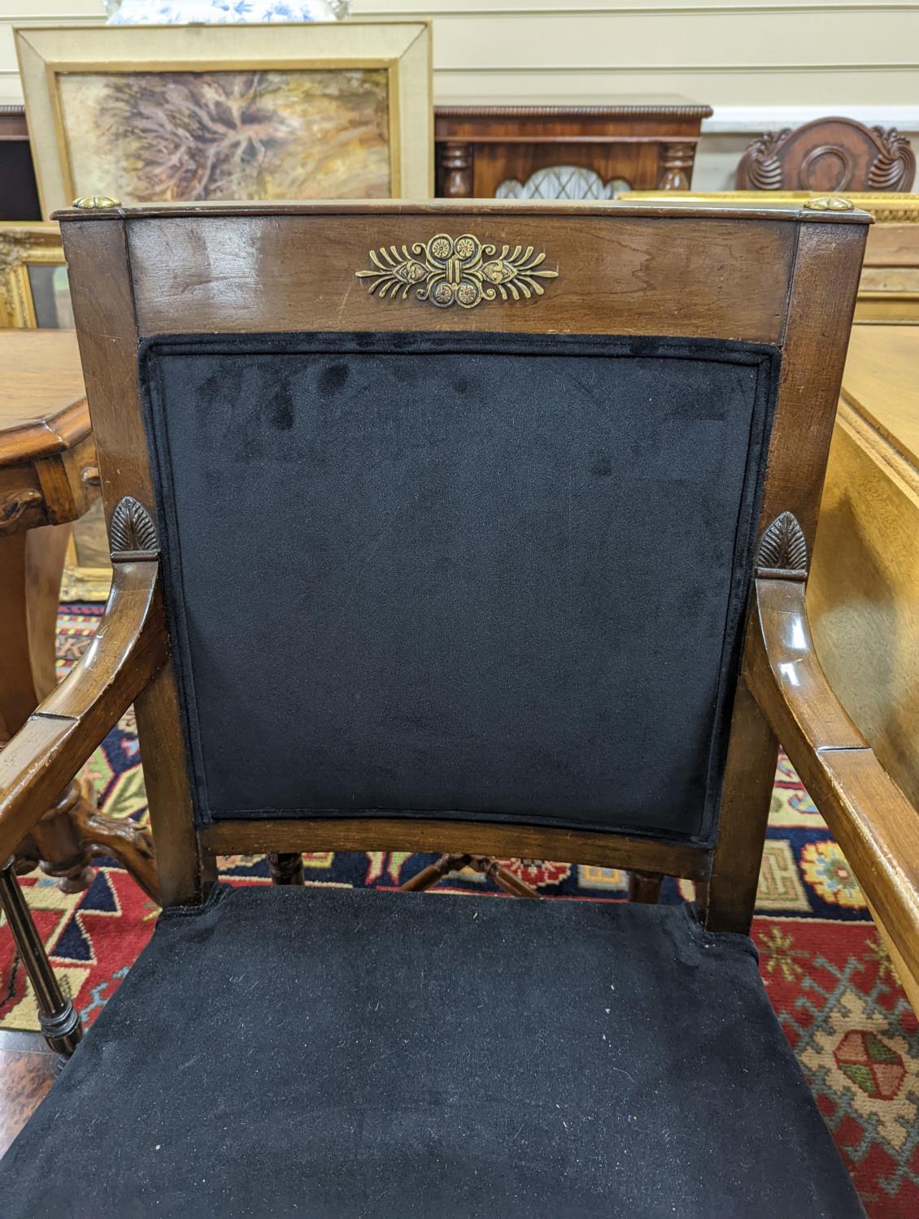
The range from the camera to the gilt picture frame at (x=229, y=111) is 1.80 m.
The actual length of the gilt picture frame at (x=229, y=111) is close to 0.62 m.
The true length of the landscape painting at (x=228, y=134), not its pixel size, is 0.50 m.
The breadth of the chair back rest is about 0.53 m.
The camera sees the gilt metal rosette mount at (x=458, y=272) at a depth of 0.83 m.
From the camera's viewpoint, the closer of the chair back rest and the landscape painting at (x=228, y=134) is the chair back rest.
